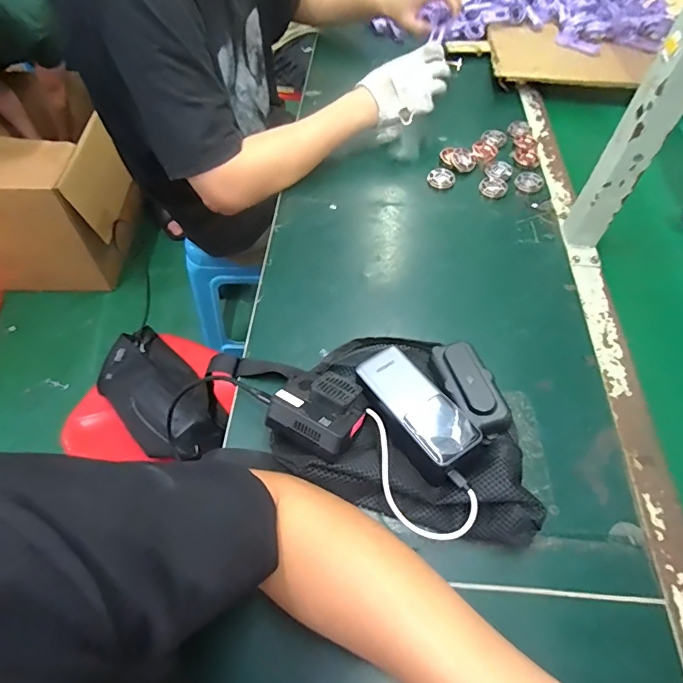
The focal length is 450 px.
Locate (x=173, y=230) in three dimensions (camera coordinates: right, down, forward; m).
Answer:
(-0.562, -0.371, 1.501)

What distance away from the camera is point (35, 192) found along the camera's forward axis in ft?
3.70

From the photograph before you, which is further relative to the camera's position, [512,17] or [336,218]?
[512,17]

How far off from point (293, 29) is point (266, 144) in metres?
0.85

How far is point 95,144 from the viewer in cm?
119.6

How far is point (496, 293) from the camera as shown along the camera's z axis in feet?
1.81

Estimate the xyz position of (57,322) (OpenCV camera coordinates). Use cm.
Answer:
(-84.4, -5.5, 133.6)

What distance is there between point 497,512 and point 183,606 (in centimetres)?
27.4

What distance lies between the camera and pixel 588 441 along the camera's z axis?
45.1 centimetres

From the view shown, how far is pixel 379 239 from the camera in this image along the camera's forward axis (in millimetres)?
609

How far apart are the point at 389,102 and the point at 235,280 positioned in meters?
0.52

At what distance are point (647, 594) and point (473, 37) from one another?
0.98 m

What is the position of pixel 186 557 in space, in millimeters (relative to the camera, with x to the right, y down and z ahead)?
(-78, 110, 227)

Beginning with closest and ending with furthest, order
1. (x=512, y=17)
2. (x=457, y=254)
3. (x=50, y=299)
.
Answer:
(x=457, y=254) → (x=512, y=17) → (x=50, y=299)

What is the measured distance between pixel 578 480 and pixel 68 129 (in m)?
1.70

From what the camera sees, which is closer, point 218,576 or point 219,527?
point 218,576

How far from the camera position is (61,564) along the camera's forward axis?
162 mm

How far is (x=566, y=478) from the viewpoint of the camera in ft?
1.42

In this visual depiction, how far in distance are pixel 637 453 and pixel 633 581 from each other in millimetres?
123

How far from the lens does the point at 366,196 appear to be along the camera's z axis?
650mm

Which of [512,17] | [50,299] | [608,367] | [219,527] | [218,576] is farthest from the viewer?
[50,299]

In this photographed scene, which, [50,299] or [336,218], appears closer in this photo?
[336,218]

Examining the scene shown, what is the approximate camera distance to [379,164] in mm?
693
